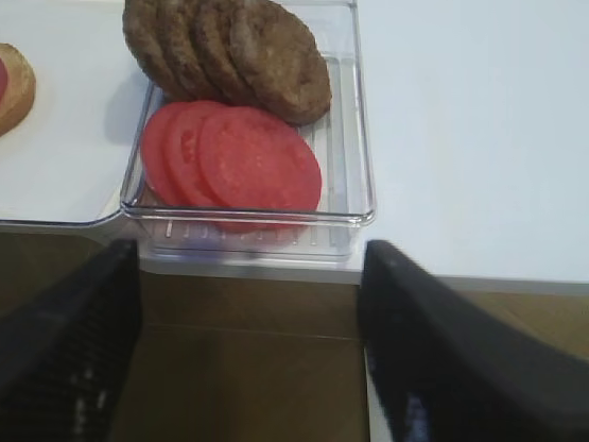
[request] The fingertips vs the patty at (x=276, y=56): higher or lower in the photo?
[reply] lower
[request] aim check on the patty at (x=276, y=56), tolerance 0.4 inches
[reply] no
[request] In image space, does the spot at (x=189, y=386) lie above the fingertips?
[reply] no
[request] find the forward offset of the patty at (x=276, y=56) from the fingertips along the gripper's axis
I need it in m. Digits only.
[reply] 0.235
